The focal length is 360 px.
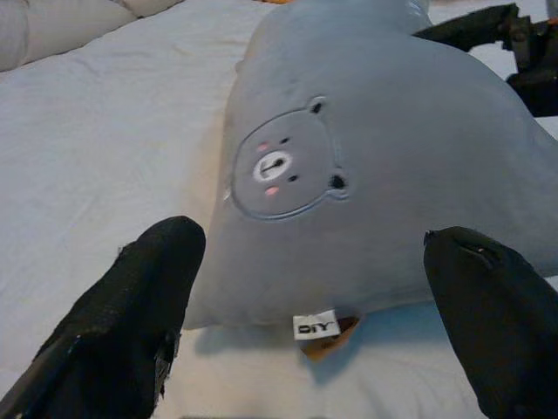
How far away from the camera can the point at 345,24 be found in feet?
0.902

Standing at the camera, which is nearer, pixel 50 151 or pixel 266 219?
pixel 266 219

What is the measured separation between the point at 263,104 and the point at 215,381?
0.195m

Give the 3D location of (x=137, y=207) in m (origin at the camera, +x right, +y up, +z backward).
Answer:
(-0.157, 0.004, -0.380)

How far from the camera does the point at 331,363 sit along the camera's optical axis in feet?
0.787

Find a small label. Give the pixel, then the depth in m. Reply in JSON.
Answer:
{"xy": [316, 327], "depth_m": 0.199}

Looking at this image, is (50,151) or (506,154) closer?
(506,154)

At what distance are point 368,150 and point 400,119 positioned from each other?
0.084ft

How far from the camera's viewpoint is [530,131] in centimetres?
19.1

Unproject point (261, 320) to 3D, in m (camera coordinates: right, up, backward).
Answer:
(-0.013, -0.065, -0.209)

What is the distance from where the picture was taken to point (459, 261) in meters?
0.083

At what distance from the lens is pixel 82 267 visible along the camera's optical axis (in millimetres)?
332

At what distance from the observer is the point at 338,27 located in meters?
0.273

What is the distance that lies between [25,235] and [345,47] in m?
0.373

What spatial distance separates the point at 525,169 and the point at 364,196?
0.083m

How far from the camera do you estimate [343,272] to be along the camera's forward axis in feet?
0.610

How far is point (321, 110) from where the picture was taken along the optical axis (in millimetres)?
215

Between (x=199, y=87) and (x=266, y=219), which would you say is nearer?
(x=266, y=219)
